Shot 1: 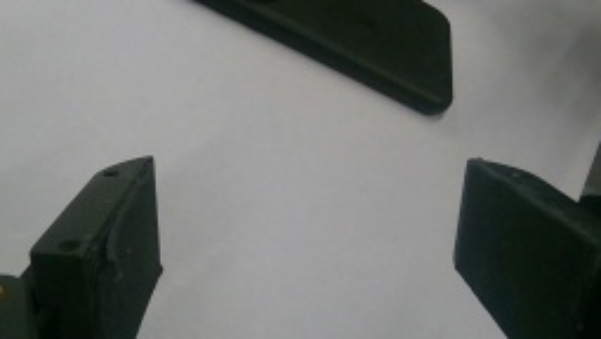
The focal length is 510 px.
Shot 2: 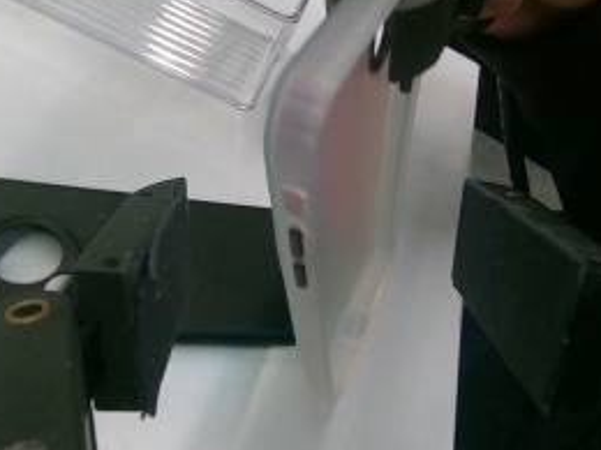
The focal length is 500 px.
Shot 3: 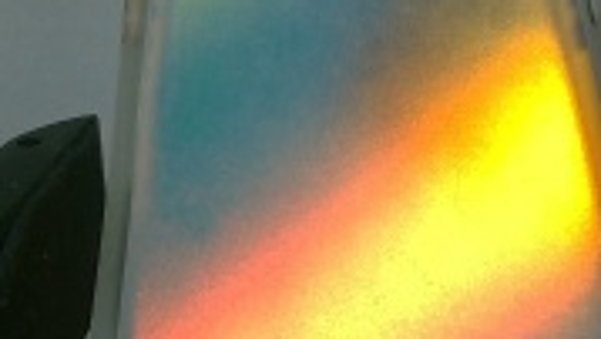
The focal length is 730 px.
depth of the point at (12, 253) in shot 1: 13.9 centimeters
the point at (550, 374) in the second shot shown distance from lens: 7.9 centimeters
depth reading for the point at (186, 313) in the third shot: 7.8 centimeters
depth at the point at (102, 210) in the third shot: 9.0 centimeters
